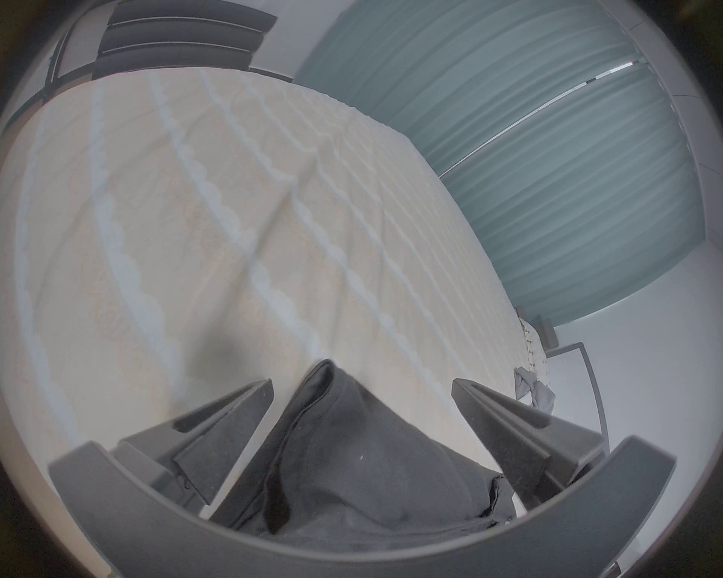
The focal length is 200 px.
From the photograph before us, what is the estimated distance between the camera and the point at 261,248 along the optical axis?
13.2 centimetres

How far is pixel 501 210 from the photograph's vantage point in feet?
3.70

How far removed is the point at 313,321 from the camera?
141 mm

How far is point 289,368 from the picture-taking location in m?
0.12

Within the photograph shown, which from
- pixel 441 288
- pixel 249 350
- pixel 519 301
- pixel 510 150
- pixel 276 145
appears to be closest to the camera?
pixel 249 350

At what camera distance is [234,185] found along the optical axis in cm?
13.2

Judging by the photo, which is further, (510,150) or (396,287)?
(510,150)

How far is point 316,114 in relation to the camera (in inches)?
11.40

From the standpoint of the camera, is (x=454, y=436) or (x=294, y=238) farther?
(x=454, y=436)

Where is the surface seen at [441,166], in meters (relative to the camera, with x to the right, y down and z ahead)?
(0.566, -0.861, 1.161)

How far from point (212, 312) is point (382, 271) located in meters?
0.17

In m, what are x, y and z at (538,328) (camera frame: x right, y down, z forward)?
(1.627, 0.355, 1.377)

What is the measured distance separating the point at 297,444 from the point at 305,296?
0.10m

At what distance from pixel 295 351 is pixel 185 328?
0.07 m

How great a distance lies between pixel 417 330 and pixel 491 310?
509mm

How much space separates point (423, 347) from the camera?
0.23 metres

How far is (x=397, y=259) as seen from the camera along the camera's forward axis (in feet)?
0.86

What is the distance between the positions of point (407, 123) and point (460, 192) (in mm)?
619

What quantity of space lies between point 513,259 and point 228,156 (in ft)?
5.66

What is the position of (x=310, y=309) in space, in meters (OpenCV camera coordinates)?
(-0.037, 0.015, 0.143)

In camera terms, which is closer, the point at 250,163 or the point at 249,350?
the point at 249,350

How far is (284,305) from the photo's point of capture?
131mm

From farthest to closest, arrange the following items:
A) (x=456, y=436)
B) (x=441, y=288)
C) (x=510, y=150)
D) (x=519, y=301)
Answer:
(x=519, y=301), (x=510, y=150), (x=441, y=288), (x=456, y=436)
